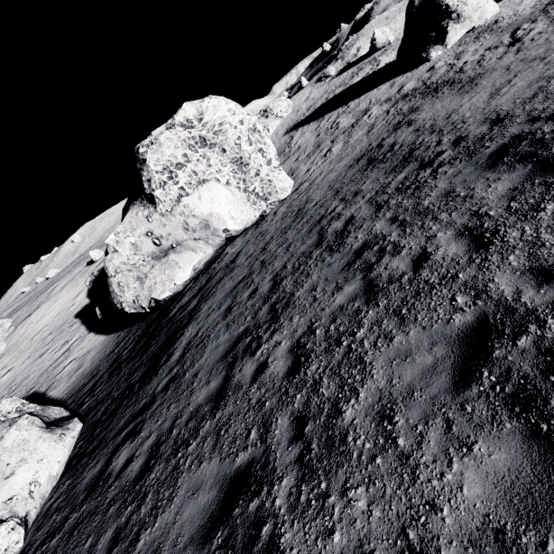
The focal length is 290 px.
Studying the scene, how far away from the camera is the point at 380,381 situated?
430 centimetres

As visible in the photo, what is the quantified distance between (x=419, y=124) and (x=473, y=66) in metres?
5.48

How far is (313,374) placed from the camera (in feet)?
17.3

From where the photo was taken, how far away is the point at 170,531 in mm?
4574

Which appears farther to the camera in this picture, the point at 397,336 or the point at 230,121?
the point at 230,121

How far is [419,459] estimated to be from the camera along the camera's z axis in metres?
3.23

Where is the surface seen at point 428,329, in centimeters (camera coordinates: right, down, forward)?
(233, 81, 447)

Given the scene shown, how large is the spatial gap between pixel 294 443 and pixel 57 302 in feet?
166

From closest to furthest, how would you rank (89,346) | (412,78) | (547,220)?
(547,220)
(412,78)
(89,346)

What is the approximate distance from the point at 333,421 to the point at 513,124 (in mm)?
8971

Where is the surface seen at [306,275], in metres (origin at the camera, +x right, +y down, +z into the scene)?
(0.87, -0.04, 8.60)

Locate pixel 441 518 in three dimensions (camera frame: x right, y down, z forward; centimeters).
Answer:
(155, 228, 275)

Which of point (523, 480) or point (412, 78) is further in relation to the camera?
point (412, 78)

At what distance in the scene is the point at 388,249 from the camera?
6.90 metres

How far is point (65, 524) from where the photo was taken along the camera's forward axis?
264 inches

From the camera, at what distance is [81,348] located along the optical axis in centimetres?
2736

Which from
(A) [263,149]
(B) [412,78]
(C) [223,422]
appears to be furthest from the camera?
(B) [412,78]

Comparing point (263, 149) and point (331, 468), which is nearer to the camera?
point (331, 468)

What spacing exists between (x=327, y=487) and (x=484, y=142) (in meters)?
9.26

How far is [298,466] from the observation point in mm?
4071

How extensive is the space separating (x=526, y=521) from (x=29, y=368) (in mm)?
41086

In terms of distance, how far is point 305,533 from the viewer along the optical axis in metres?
3.37

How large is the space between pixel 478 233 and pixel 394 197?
12.6ft
